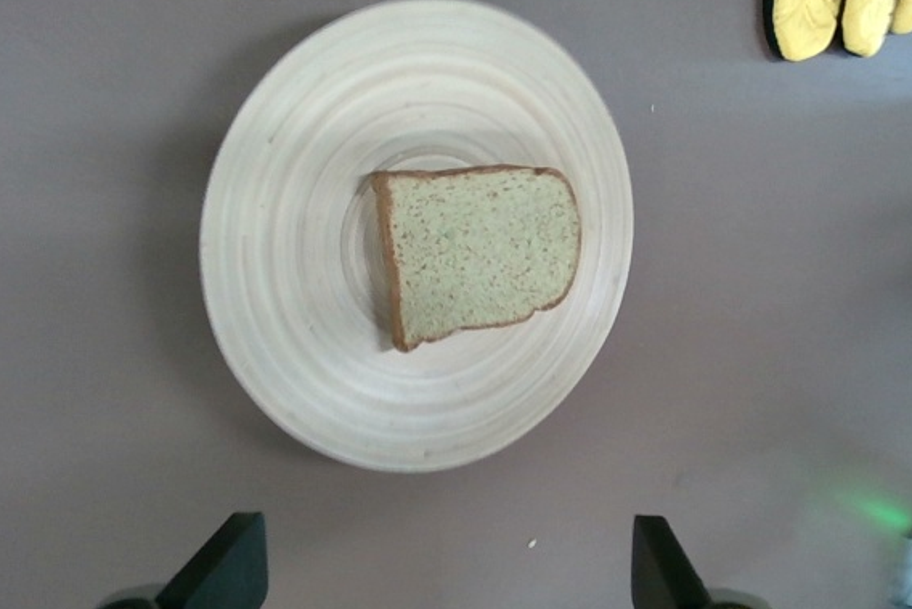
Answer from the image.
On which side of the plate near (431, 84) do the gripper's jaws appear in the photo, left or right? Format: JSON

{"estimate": "right"}

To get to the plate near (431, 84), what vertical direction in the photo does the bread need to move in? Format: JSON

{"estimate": "up"}

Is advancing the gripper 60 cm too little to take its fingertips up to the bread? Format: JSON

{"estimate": false}

